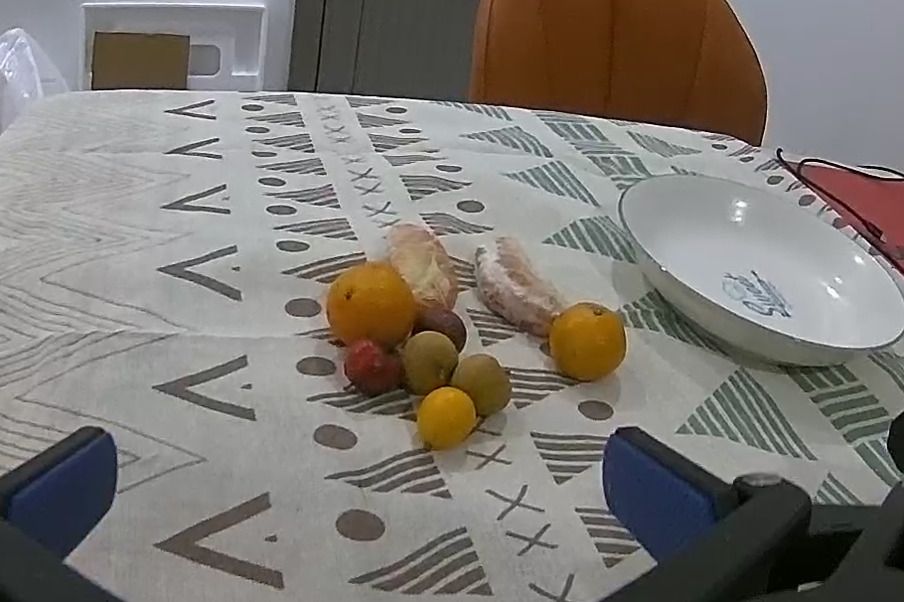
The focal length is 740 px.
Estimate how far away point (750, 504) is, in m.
0.08
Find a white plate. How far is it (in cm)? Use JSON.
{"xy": [744, 260], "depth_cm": 46.7}
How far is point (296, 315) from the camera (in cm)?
36.5
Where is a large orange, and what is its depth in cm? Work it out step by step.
Position in the image: (369, 300)
Endpoints: (327, 300), (416, 308)
Size in the image = √((416 - 327)² + (308 - 300)²) = 89 px
Actual size ≈ 4.1 cm
Distance from the camera = focal length · actual size / size in the image = 740 · 4.1 / 89 = 34.1 cm
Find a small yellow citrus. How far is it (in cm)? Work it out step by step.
Position in the image: (446, 417)
Endpoints: (422, 440), (467, 395)
Size in the image = √((467 - 422)² + (440 - 395)²) = 64 px
Actual size ≈ 2.6 cm
Distance from the camera = focal length · actual size / size in the image = 740 · 2.6 / 64 = 30.1 cm
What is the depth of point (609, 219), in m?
0.49
